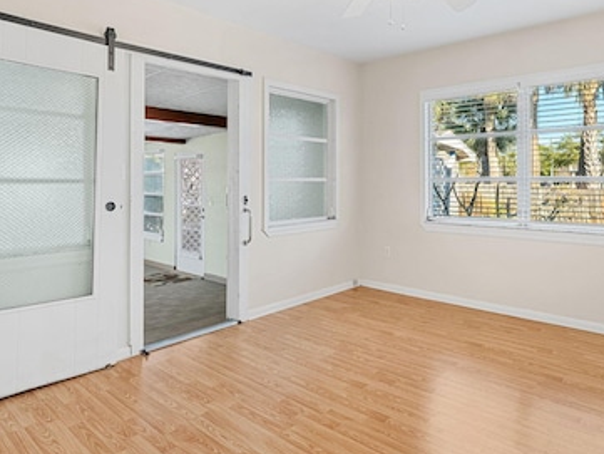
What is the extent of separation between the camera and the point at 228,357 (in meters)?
3.29

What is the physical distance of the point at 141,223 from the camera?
3.34m

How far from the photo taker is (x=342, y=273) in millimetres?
5065

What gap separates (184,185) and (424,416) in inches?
221

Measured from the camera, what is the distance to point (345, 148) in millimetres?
4963

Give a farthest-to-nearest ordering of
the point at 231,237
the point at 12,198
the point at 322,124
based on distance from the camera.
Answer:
the point at 322,124, the point at 231,237, the point at 12,198

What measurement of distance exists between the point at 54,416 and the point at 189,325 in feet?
4.99

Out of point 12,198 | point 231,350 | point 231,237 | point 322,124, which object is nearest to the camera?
point 12,198

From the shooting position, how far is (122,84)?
3171 millimetres

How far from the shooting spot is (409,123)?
15.2 feet

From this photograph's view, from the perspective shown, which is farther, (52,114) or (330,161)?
(330,161)

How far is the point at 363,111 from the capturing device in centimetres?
508

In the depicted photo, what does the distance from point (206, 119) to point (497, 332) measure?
180 inches

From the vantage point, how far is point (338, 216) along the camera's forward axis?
496 centimetres

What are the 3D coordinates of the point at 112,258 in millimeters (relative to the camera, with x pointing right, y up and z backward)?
(-1295, -203, -3227)

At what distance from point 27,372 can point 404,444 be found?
225 cm

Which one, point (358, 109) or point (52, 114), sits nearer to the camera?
point (52, 114)

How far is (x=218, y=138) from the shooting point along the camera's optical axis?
20.9ft

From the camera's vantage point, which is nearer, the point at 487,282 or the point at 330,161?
the point at 487,282

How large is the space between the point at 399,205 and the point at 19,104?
348cm

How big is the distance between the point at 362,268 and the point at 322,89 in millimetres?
2142

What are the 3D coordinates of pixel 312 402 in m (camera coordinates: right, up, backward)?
(0.08, -0.99, -2.58)

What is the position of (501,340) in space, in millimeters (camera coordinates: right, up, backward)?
(1582, -887, -3372)
